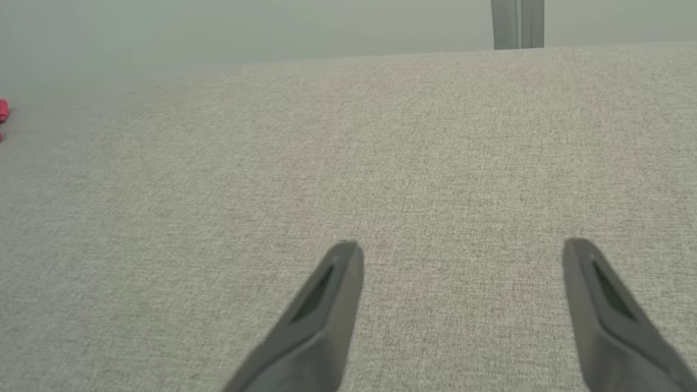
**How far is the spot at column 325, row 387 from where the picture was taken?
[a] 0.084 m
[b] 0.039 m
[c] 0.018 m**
a

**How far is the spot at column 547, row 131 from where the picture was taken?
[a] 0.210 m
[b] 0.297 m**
b

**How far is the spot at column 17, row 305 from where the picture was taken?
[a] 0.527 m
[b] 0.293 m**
b

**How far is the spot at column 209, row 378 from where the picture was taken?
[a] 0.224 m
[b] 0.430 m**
a

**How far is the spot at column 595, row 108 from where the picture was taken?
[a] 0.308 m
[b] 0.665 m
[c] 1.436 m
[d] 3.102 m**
a

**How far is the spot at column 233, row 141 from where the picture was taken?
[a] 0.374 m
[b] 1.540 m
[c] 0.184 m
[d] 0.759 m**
a

